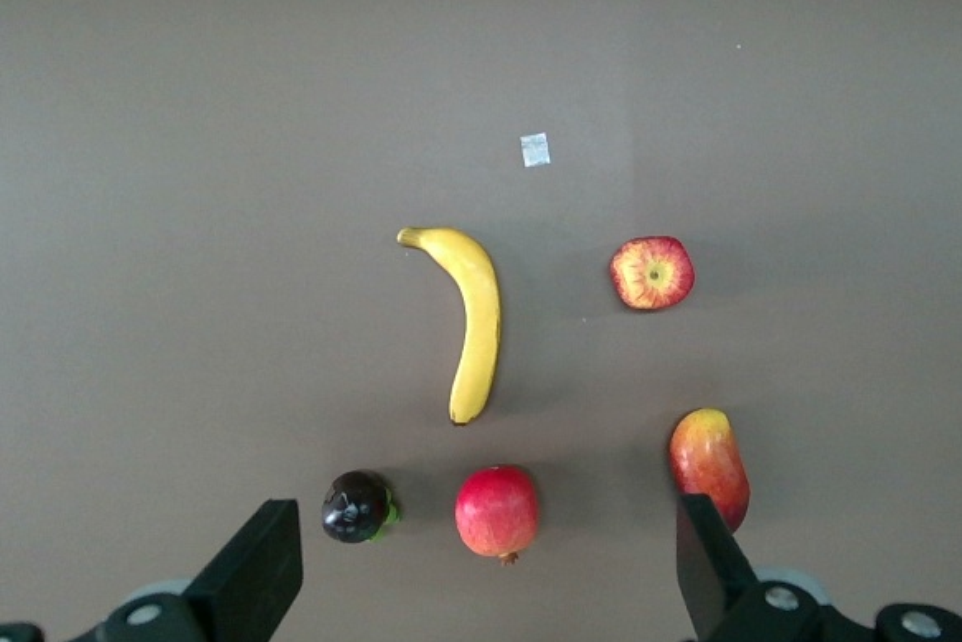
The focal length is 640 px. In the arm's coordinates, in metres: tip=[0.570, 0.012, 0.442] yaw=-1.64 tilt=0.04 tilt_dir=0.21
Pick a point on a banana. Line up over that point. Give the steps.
Banana: pixel (456, 253)
Going straight down, the gripper lands at: (528, 309)
Gap right in the picture: about -0.064 m
Gap up in the picture: about 0.057 m
Picture right, in the arm's axes = (cos(yaw), sin(yaw)) = (cos(-1.64), sin(-1.64)) = (-0.069, -0.998)
Picture up, in the arm's axes = (-sin(yaw), cos(yaw)) = (0.998, -0.069)
Move = gap right * picture right + gap up * picture up = -0.064 * (-0.069, -0.998) + 0.057 * (0.998, -0.069) = (0.061, 0.060) m
New position = tip + move = (0.570, 0.012) + (0.061, 0.060) = (0.631, 0.072) m
Length of the move = sqrt(0.061^2 + 0.060^2) = 0.086 m
Lined up before the move (within 0.02 m)? 0.086 >= 0.02, so no
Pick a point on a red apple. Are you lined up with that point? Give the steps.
Red apple: pixel (650, 269)
Going straight down, the gripper lands at: (528, 309)
Gap right in the picture: about 0.108 m
Gap up in the picture: about 0.041 m
Picture right, in the arm's axes = (cos(yaw), sin(yaw)) = (cos(-1.64), sin(-1.64)) = (-0.069, -0.998)
Picture up, in the arm's axes = (-sin(yaw), cos(yaw)) = (0.998, -0.069)
Move = gap right * picture right + gap up * picture up = 0.108 * (-0.069, -0.998) + 0.041 * (0.998, -0.069) = (0.033, -0.111) m
New position = tip + move = (0.570, 0.012) + (0.033, -0.111) = (0.603, -0.099) m
Length of the move = sqrt(0.033^2 + (-0.111)^2) = 0.116 m
Lined up (within 0.02 m)? 0.116 >= 0.02, so no
